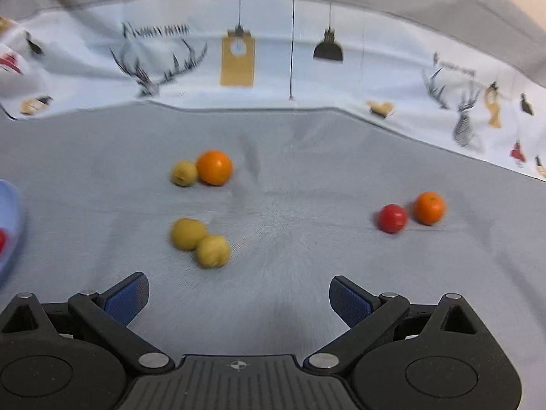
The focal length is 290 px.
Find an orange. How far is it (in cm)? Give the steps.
Pixel: (215, 168)
Opposite edges: (201, 154), (227, 180)
Size in the image = √((227 − 201)² + (180 − 154)²) = 37 px
Physical size ≈ 3.7 cm
Depth = focal length × physical size / size in the image = 290 × 3.7 / 37 = 29.0 cm
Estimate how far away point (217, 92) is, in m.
0.44
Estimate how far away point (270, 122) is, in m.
0.37
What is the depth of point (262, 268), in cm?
21.5
